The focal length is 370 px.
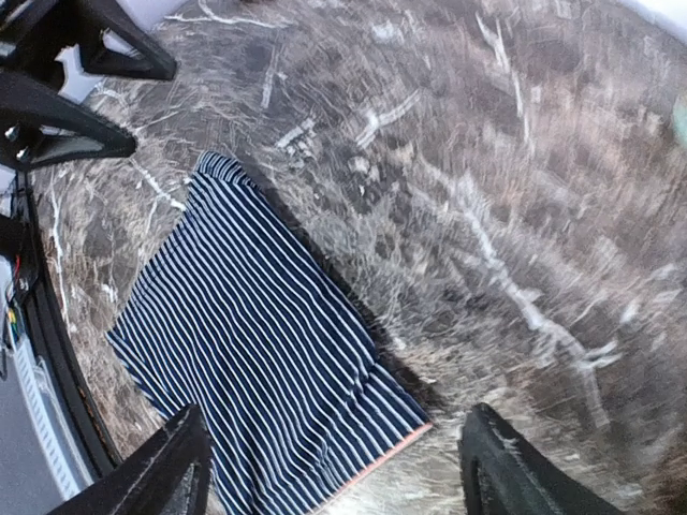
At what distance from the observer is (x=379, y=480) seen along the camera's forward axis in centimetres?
20.4

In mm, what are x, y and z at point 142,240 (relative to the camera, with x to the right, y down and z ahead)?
(-186, -16, 324)

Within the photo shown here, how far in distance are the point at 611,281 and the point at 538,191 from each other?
0.081 meters

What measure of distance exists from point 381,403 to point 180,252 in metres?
0.203

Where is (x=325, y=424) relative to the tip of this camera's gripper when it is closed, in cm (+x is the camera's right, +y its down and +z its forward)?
(-0.5, 5.3, 12.1)

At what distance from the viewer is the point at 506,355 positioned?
20.6 centimetres

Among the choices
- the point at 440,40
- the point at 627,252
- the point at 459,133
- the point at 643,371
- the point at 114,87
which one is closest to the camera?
the point at 643,371

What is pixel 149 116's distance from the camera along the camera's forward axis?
387 mm

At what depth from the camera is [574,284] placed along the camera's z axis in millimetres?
204

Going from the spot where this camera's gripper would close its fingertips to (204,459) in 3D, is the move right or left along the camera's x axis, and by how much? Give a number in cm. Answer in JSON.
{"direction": "left", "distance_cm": 3.6}

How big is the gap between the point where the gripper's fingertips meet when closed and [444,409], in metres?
0.139

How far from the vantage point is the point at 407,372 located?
0.726 feet

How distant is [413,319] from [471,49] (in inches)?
9.63

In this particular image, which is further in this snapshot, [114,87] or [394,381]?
[114,87]

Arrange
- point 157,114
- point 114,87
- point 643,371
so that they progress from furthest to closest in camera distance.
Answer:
1. point 114,87
2. point 157,114
3. point 643,371

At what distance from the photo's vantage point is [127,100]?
1.385 ft

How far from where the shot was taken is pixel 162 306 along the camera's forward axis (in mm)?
286

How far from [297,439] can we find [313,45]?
35.7cm

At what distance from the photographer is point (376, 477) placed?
0.205 meters

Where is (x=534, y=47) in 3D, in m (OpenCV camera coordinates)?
(0.183, -0.191, 0.264)

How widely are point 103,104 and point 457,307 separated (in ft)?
1.791

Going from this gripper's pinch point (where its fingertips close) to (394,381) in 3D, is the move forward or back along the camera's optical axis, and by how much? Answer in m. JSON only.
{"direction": "forward", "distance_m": 0.119}

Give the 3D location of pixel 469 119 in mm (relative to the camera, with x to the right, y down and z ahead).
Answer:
(107, -108, 261)

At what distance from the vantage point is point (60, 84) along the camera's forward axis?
0.161 m

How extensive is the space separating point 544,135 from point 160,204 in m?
0.346

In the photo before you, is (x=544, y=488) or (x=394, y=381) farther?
(x=394, y=381)
